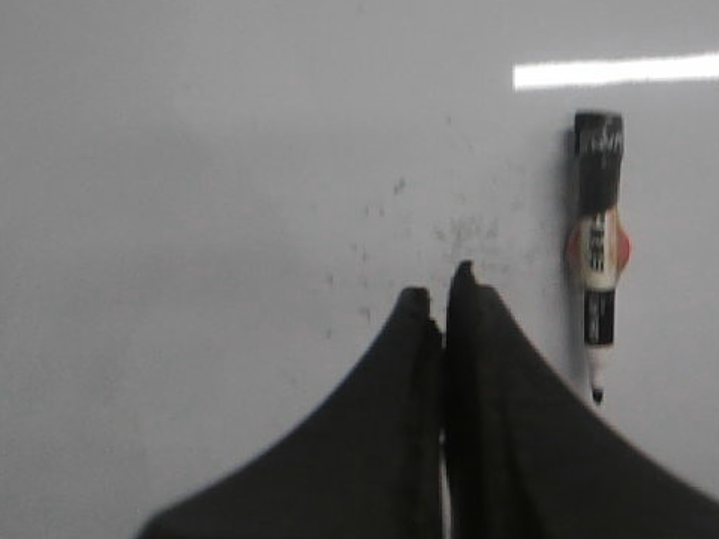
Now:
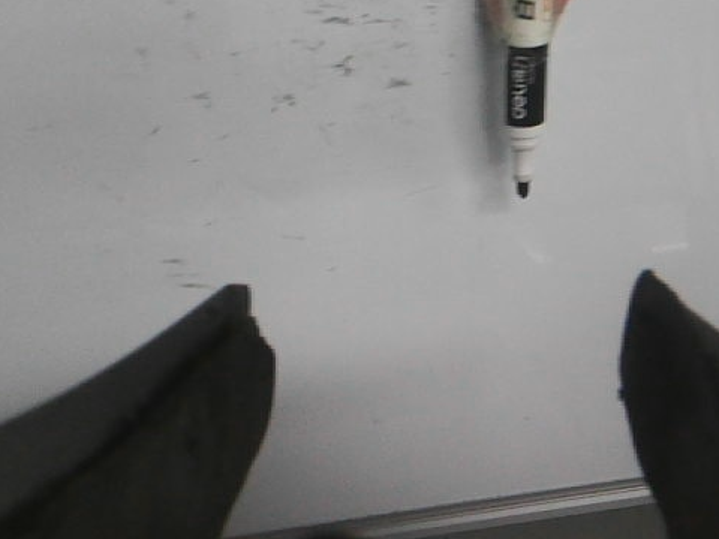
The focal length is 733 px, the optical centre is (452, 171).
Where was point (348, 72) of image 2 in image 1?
hidden
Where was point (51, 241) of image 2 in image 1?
[238, 418]
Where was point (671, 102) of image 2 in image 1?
[709, 341]
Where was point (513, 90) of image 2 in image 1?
[589, 320]
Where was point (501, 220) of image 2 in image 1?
hidden
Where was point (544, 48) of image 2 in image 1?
[611, 293]
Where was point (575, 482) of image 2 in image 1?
out of view
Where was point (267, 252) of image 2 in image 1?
hidden
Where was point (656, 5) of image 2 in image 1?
[692, 267]
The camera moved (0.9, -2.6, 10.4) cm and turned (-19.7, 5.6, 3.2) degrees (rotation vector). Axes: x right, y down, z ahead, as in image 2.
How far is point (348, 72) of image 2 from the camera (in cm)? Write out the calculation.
Match in image 1: hidden, so can't triangulate
Estimated depth ≈ 25.9 cm
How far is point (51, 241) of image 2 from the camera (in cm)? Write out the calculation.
Match in image 1: (238, 418)
Lens distortion: small
Corrected for the turn = (238, 418) rotated by (19.7, -5.6, -3.2) degrees = (179, 174)
Disparity in x = 179 - 51 = 128 px
Pixels from centre = 179 - 452 = -273 px
Depth = (focal length · move right - pixels from centre · move ahead) / disparity = (733 · 0.9 - (-273) · 10.4) / 128 = (659.7 - (-2839.2)) / 128 = 3498.9 / 128 = 27.3 cm
